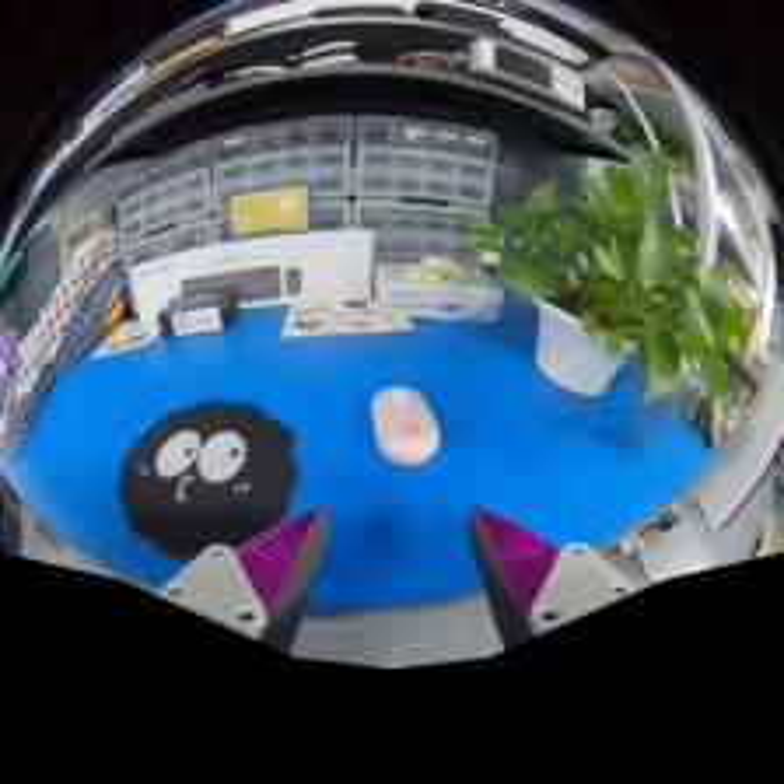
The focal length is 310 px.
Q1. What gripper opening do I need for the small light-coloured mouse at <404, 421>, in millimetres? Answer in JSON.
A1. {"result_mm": 54}

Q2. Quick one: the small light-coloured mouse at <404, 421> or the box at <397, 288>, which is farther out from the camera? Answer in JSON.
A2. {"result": "box"}

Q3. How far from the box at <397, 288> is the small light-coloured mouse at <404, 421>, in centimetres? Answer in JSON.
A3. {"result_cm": 28.9}

